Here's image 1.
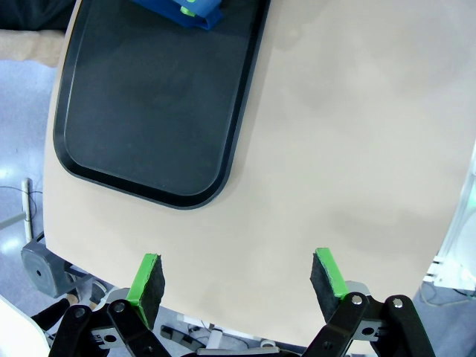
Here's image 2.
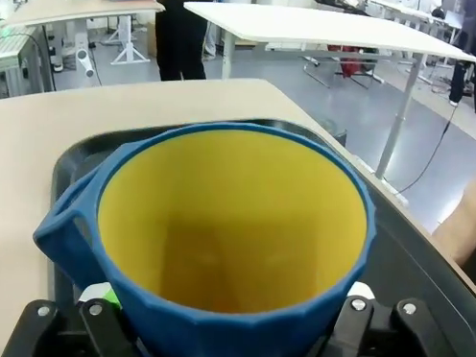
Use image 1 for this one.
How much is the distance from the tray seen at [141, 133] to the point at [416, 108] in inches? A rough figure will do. 13 inches
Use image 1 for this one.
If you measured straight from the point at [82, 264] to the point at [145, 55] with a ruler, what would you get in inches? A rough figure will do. 13 inches
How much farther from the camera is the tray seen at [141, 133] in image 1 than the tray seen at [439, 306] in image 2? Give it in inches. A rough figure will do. 4 inches
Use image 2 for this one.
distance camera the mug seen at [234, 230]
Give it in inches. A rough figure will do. 6 inches
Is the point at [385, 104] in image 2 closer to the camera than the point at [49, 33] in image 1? No
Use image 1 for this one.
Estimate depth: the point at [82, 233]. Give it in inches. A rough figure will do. 14 inches
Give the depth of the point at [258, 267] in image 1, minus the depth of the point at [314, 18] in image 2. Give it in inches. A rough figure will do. -34 inches
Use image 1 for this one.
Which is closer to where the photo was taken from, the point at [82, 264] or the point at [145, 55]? The point at [145, 55]
